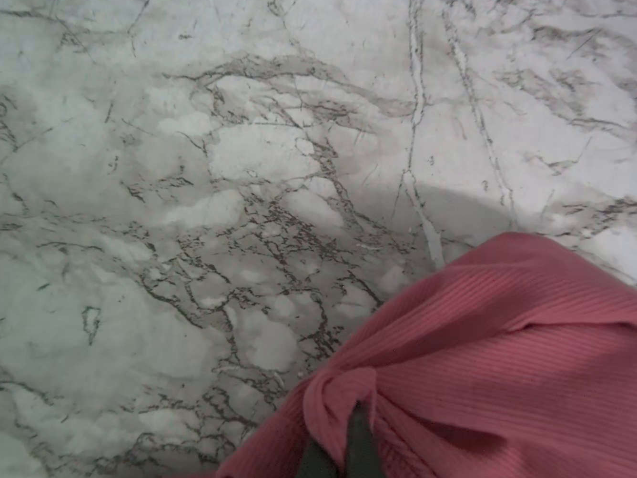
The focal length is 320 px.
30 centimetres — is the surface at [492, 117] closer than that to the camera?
yes

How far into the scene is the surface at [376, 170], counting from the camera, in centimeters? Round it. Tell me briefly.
The surface at [376, 170] sits about 18 centimetres away.

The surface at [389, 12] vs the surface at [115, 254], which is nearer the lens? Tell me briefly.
The surface at [115, 254], it seems.

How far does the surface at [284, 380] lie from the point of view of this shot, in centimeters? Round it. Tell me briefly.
It's about 15 centimetres away.

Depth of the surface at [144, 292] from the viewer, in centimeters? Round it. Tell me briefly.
Looks like 16 centimetres.

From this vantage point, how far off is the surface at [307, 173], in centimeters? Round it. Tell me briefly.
Around 18 centimetres.

